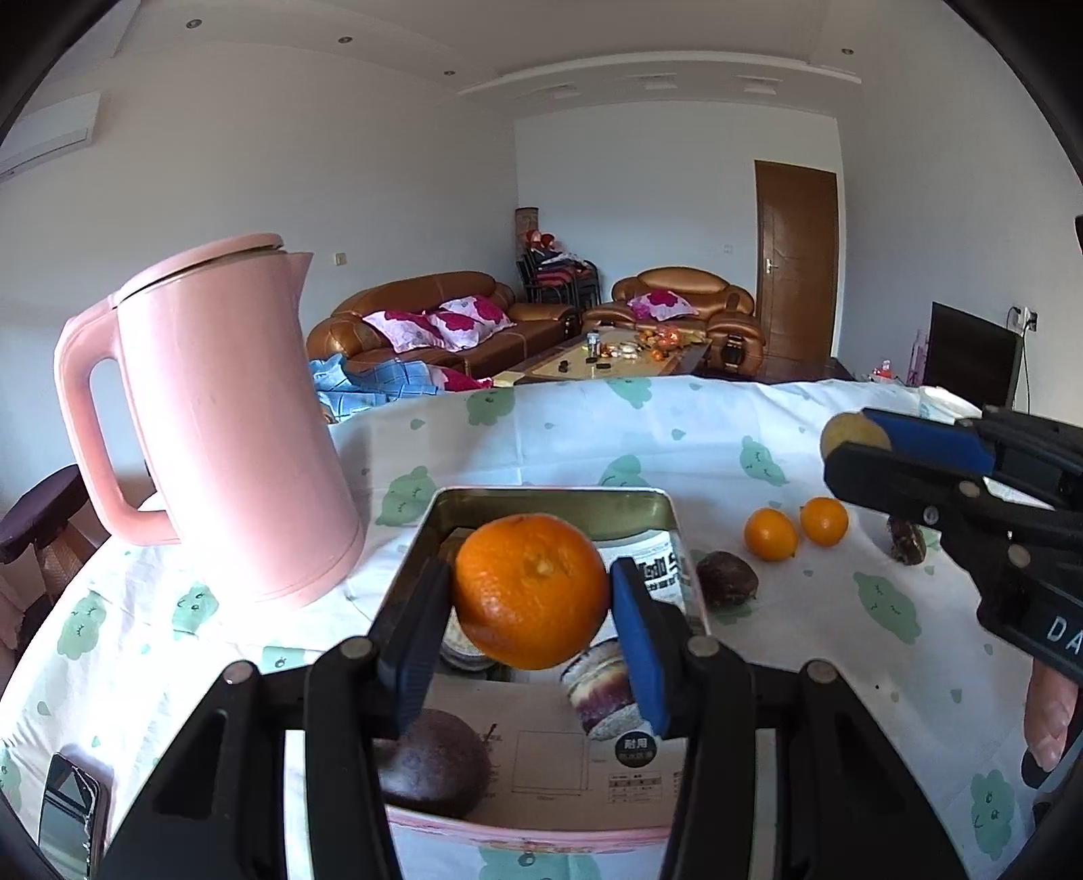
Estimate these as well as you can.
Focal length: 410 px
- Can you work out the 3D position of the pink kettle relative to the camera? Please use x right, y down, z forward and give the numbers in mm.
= [-169, -64, 159]
